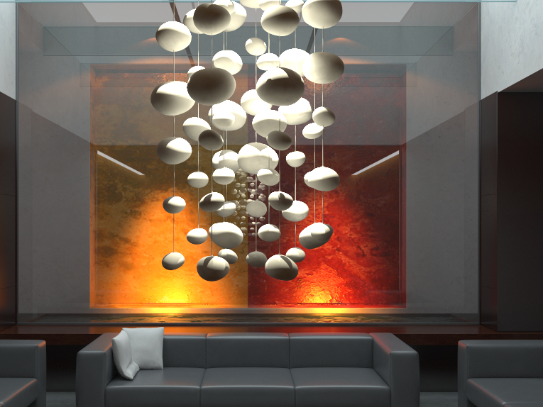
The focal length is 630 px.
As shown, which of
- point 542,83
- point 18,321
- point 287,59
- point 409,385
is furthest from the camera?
point 18,321

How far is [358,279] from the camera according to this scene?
6781 millimetres

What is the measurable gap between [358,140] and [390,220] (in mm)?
935

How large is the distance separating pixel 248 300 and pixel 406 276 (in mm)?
1723

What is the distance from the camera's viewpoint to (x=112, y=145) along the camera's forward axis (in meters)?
6.74

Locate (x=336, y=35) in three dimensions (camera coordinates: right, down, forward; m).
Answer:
(0.69, -1.80, 6.88)

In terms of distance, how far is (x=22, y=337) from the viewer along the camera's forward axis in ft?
19.9

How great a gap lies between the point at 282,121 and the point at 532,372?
4184 millimetres

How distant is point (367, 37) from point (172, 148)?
5.22m

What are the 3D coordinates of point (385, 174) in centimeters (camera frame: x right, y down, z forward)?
(122, -31, 684)

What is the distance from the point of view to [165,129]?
22.2 feet

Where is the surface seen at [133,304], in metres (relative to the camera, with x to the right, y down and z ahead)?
(-1.48, 1.09, 6.68)

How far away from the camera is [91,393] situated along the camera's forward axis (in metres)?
4.88

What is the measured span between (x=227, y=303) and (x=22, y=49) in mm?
3519

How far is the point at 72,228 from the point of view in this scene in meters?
6.69

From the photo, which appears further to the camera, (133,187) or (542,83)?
(133,187)

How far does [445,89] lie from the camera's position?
6899 millimetres

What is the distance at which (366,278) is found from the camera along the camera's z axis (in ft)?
22.3

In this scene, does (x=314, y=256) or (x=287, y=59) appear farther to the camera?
(x=314, y=256)

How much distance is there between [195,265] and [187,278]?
0.16 m

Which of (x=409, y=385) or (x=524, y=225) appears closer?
(x=409, y=385)

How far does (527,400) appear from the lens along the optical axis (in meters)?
4.61

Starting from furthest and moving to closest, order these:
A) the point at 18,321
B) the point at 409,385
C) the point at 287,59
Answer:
the point at 18,321 → the point at 409,385 → the point at 287,59
